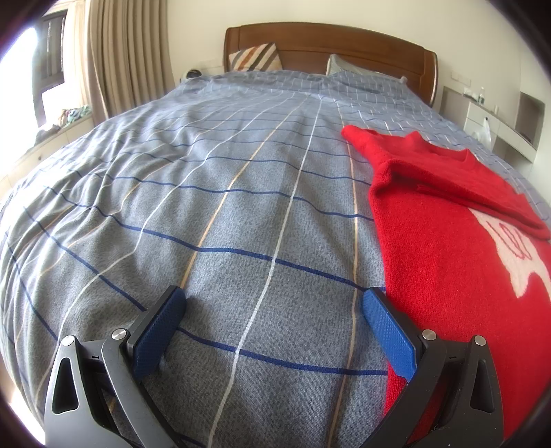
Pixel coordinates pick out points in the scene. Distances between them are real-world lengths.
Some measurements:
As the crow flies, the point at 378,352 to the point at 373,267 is two inches.
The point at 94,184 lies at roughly seven inches from the camera.
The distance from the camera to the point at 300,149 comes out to nine inches.
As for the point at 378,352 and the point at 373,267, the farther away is the point at 373,267.
